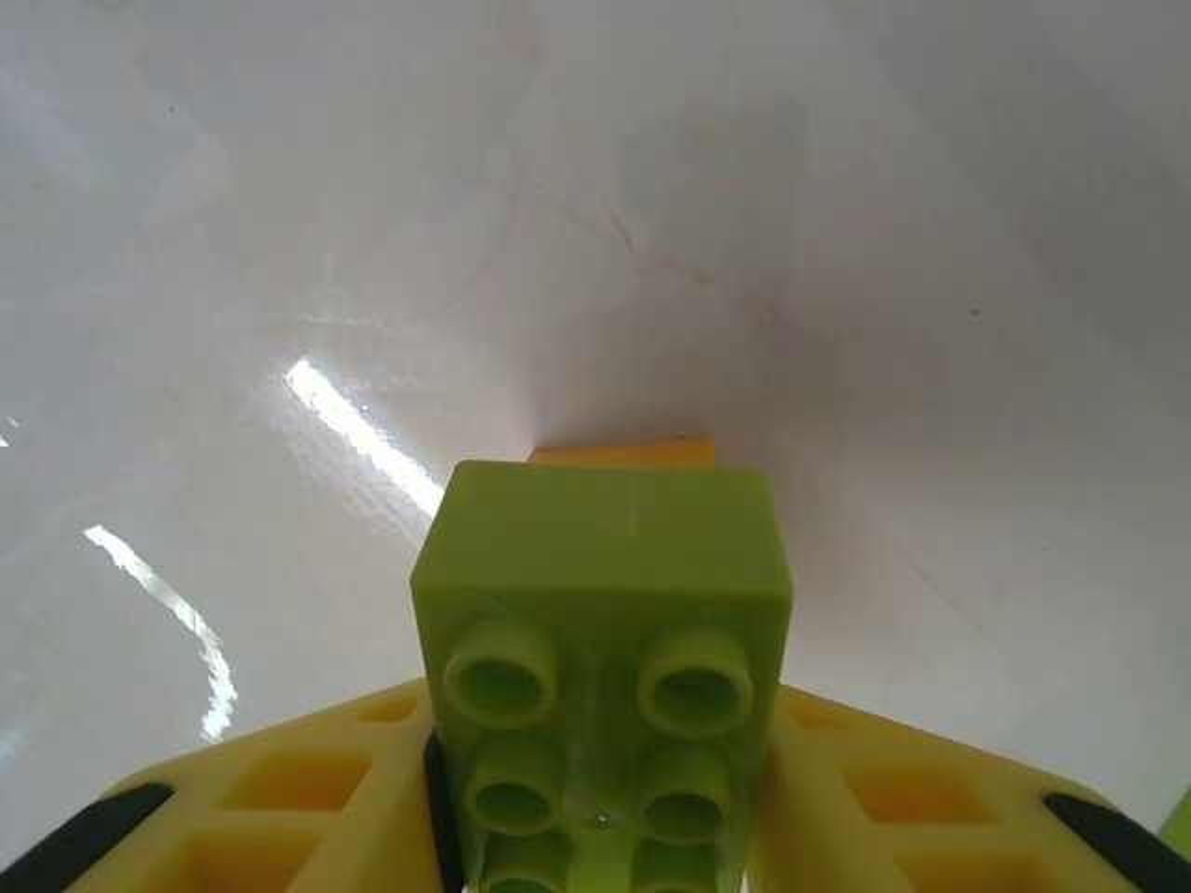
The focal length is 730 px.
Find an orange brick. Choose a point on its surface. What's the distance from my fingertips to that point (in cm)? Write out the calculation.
Where the fingertips would meet: pixel (602, 708), depth ~ 9.4 cm
Orange brick: pixel (624, 451), depth ~ 12.5 cm
Ahead = object depth - fingertip depth = 12.5 - 9.4 = 3.1 cm
Right of the fingertips ~ 0.4 cm
Down from the fingertips ~ -3.3 cm
Total distance = sqrt(ahead**2 + right**2 + down**2) = sqrt(3.1**2 + 0.4**2 + (-3.3)**2) = 4.5 cm
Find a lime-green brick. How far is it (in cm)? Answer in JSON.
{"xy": [605, 614], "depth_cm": 6.6}
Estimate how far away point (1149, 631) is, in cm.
12.5
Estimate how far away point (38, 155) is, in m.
0.123
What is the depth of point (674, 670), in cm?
6.4
